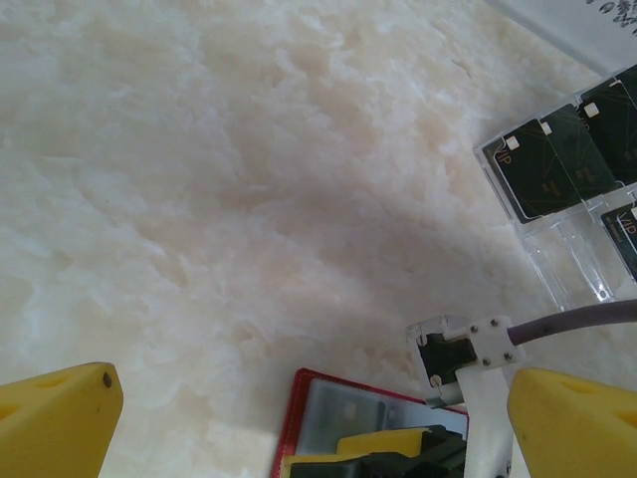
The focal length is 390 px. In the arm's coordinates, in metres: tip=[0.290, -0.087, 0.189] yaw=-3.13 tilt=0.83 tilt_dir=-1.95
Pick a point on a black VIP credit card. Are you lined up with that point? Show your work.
Black VIP credit card: pixel (607, 110)
Spot straight below the gripper: (206, 370)
Gap right in the picture ≈ 0.317 m
Gap up in the picture ≈ 0.221 m
Picture right, in the arm's axes = (cos(yaw), sin(yaw)) = (cos(-3.13), sin(-3.13)) = (-1.000, -0.012)
Picture up, in the arm's axes = (-sin(yaw), cos(yaw)) = (0.012, -1.000)
Move = gap right · picture right + gap up · picture up = 0.317 · (-1.000, -0.012) + 0.221 · (0.012, -1.000) = (-0.314, -0.225) m
New position = tip + move = (0.290, -0.087) + (-0.314, -0.225) = (-0.024, -0.312) m
Length of the move = √((-0.314)² + (-0.225)²) = 0.386 m
Lined up (within 0.02 m)? 0.386 ≥ 0.02, so no
